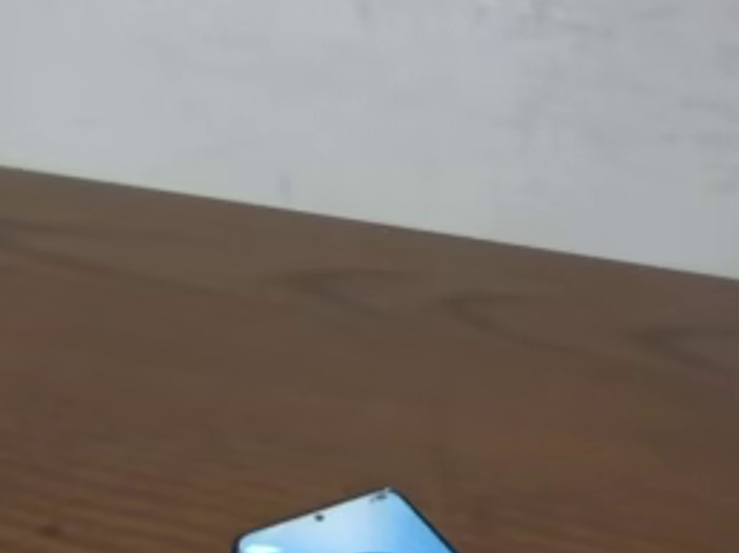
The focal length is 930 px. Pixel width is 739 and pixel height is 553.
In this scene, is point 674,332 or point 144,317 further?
point 674,332

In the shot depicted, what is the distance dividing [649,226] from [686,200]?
0.089 ft

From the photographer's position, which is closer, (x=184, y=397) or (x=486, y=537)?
(x=486, y=537)

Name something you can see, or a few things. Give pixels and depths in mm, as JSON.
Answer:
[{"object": "pale wall", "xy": [529, 41], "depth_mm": 573}]

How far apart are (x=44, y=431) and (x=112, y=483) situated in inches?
1.76

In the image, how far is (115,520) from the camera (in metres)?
0.34

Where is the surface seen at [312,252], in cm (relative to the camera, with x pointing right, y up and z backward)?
(-3.6, 1.4, -57.2)

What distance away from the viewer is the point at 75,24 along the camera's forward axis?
1.887 feet

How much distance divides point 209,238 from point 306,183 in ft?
0.27

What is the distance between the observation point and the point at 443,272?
574 mm

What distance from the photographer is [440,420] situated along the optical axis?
430 millimetres

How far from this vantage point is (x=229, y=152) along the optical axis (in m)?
0.61

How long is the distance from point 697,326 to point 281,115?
0.28 meters

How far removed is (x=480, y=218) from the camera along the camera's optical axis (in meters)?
0.62

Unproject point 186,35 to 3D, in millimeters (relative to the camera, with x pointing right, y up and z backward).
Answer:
(-113, 147, -576)

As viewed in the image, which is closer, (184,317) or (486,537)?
(486,537)

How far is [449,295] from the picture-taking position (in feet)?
1.80

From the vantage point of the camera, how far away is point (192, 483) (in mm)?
362
